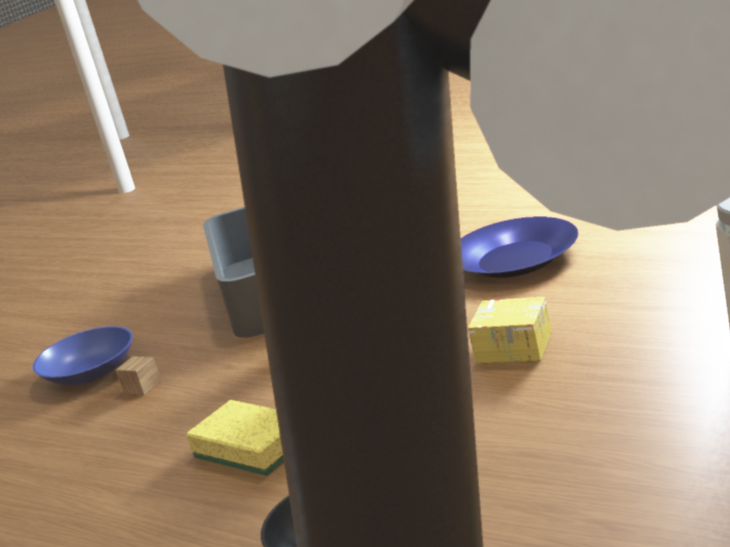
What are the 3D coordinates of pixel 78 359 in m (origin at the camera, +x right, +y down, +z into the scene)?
(-0.343, 0.103, 1.466)

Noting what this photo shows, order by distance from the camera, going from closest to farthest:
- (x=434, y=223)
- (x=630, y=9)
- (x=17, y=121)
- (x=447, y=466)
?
1. (x=630, y=9)
2. (x=434, y=223)
3. (x=447, y=466)
4. (x=17, y=121)

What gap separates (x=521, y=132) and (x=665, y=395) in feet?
2.345

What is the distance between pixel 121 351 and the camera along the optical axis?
140.1cm

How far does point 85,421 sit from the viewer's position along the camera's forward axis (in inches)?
52.12

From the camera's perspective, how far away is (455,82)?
2.227 meters

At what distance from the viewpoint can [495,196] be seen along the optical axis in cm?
164.9

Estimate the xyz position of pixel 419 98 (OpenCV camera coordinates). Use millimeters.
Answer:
(19, -62, 439)

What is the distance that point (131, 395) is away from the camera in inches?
53.35

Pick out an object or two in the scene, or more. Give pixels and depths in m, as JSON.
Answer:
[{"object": "box", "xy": [510, 330], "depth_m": 1.203}, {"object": "sponge", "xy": [239, 437], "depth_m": 1.151}, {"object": "plate", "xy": [516, 245], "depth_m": 1.472}, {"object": "bowl", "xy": [84, 356], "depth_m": 1.470}]

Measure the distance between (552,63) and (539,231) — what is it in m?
1.069

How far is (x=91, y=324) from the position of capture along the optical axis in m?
1.576

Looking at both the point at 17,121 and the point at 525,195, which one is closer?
the point at 525,195

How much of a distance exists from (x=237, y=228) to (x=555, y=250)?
442mm

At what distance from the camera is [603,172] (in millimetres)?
431

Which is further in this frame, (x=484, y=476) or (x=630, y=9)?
(x=484, y=476)

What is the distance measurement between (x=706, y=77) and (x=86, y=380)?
1087 mm

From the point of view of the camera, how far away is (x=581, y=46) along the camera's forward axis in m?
0.414
